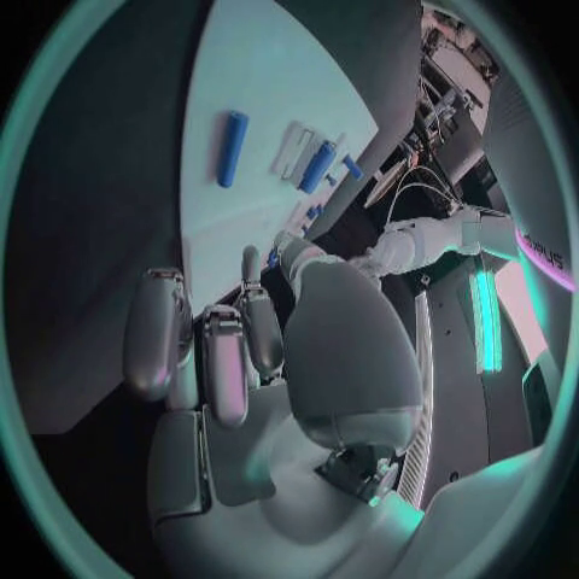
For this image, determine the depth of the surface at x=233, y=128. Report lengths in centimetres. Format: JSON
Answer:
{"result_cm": 8.4}
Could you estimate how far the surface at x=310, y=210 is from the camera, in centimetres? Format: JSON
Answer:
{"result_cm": 33.3}
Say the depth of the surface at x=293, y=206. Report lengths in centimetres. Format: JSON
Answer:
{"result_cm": 29.0}
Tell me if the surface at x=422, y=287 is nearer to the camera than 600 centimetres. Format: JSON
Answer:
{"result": true}
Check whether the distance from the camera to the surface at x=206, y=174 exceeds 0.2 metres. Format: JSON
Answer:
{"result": false}
